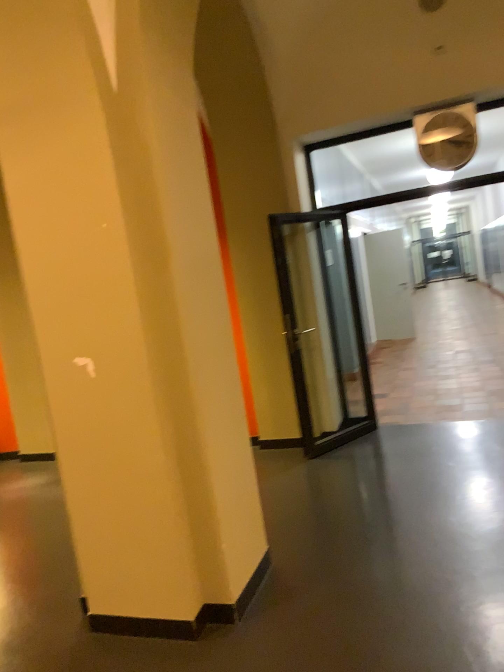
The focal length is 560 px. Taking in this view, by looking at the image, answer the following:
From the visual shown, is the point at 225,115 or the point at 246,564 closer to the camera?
the point at 246,564

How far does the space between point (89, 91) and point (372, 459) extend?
3.27 metres

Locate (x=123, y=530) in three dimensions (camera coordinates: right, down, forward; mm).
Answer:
(-569, 900, 2498)

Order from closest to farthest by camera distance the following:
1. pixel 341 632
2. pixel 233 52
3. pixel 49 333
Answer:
pixel 341 632 → pixel 49 333 → pixel 233 52

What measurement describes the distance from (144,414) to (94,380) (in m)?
0.28

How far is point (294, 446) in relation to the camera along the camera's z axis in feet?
16.1

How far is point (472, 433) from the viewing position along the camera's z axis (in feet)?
14.8

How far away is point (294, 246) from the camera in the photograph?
465 centimetres

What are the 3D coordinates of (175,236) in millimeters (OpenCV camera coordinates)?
(-325, -401, 2432)

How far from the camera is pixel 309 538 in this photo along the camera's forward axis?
3.19 meters

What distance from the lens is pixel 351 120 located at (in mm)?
4582

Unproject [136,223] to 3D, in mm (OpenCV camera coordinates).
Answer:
(-483, -446, 2367)

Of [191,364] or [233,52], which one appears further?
[233,52]

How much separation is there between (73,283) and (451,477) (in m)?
2.74

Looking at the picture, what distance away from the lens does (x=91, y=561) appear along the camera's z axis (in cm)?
259

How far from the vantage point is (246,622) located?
2492 mm

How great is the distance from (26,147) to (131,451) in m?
1.38

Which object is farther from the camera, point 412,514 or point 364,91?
point 364,91

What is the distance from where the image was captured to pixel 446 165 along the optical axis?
4559mm

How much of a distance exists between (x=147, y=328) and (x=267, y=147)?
2.86 metres

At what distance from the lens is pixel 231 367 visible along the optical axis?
2.81 meters

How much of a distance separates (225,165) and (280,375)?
187cm

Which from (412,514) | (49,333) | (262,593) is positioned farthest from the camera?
(412,514)
